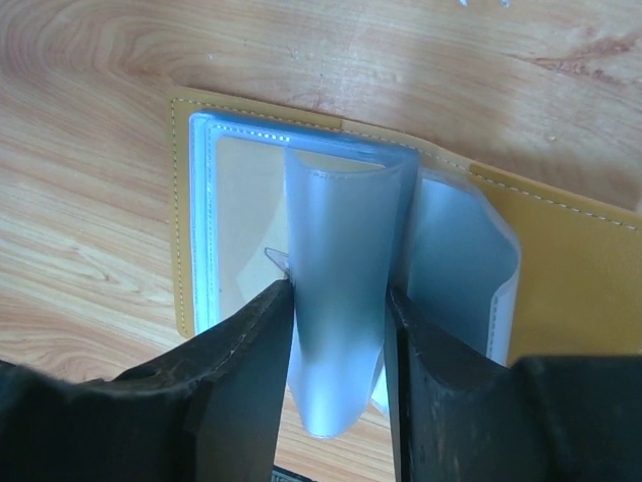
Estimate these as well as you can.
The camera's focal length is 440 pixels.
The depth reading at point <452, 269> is 120 mm.
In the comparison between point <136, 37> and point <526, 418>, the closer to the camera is point <526, 418>.
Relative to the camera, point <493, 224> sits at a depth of 110 mm.
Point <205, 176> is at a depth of 146 mm.
